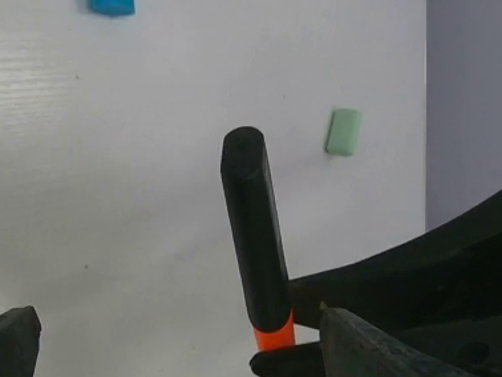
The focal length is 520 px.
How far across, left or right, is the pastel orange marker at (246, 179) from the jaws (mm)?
19 mm to the right
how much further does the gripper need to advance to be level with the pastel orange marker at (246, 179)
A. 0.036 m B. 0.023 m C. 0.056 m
B
